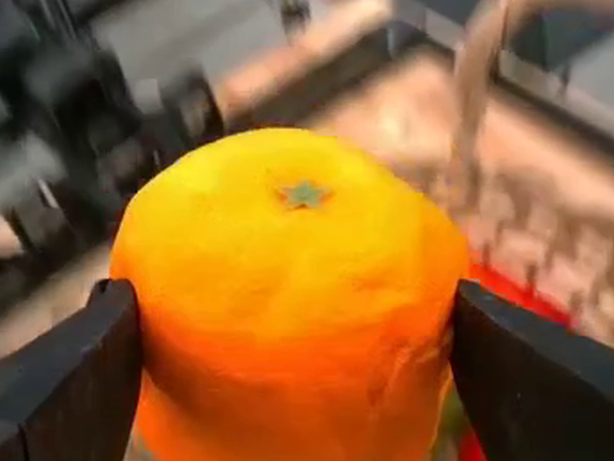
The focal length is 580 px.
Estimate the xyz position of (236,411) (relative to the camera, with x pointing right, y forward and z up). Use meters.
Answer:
(-0.012, 0.096, -0.029)

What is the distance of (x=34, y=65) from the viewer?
1.319ft

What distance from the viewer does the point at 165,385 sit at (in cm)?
9.9

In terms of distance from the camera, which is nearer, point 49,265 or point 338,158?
point 338,158

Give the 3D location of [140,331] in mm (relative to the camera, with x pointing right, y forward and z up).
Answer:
(-28, 97, -17)

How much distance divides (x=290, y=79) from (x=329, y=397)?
0.69 metres

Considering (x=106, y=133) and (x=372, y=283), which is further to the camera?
(x=106, y=133)

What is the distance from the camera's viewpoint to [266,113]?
2.360 ft

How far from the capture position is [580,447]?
7.4 cm

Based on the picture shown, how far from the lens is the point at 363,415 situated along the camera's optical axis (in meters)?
0.10

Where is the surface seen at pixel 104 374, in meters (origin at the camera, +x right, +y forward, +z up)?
(-0.028, 0.079, -0.020)

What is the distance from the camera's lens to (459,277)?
109 millimetres

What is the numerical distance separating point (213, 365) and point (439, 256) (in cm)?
4.3

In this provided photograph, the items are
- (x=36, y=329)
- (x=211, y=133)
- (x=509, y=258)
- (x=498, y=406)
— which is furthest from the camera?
(x=36, y=329)

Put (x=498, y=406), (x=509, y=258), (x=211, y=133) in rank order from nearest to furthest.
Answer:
1. (x=498, y=406)
2. (x=509, y=258)
3. (x=211, y=133)

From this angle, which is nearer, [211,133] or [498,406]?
[498,406]

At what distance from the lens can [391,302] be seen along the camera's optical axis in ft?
0.31

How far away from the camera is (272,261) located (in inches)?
3.73

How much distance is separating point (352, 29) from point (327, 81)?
0.09 meters

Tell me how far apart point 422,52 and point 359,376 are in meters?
0.66

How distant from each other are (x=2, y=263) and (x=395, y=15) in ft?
1.82

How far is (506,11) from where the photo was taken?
0.676 ft

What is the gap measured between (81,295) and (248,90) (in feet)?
1.11
